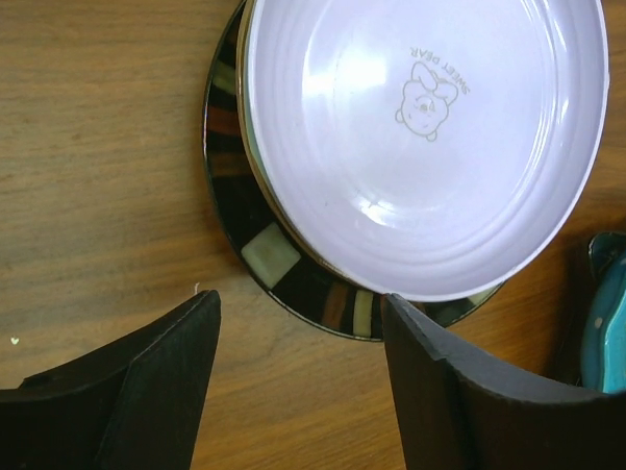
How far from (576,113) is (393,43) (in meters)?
0.118

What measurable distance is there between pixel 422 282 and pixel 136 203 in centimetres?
15.5

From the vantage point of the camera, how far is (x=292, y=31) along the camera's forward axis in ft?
0.552

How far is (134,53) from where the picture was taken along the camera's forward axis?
207 mm

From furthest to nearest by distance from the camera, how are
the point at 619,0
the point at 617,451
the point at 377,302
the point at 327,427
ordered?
the point at 619,0
the point at 327,427
the point at 377,302
the point at 617,451

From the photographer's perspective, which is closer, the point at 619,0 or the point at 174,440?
the point at 174,440

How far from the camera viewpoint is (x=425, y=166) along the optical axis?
208 mm

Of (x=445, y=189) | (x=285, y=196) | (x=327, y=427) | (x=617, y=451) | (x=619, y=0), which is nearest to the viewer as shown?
(x=617, y=451)

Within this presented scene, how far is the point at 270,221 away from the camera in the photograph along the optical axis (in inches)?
8.20

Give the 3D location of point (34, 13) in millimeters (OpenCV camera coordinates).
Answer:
(-130, -104, 192)

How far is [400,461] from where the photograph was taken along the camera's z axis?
0.963ft

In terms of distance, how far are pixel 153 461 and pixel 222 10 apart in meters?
0.214

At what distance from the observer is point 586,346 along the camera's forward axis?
27.3 centimetres

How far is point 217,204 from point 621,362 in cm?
28.5

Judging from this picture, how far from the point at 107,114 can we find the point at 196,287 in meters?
0.101

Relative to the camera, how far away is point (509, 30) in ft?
0.683

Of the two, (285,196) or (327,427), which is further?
(327,427)

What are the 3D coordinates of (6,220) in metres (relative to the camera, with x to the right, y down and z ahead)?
(-0.148, -0.007, 0.198)

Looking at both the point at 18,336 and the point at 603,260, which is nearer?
the point at 18,336

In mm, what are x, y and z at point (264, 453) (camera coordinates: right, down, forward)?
(-31, 139, 257)

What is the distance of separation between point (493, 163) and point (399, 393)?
15.2 cm

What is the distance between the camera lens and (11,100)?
7.60 inches

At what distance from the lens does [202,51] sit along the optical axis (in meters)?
0.217
